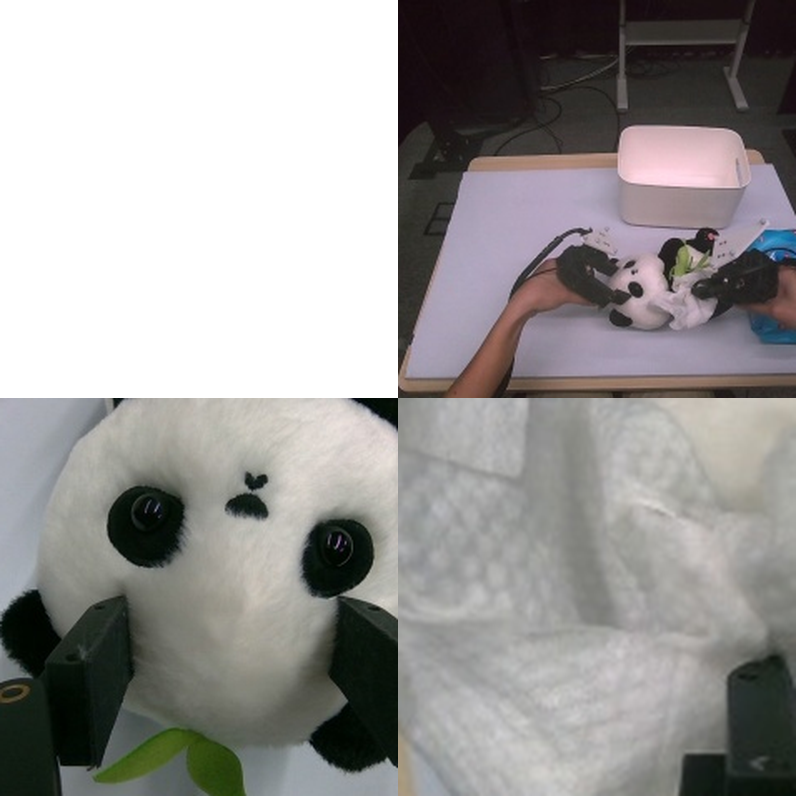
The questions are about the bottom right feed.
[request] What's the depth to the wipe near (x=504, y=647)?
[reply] 4.4 inches
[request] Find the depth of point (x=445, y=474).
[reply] 4.5 inches
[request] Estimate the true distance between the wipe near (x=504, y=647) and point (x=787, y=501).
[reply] 1.9 inches
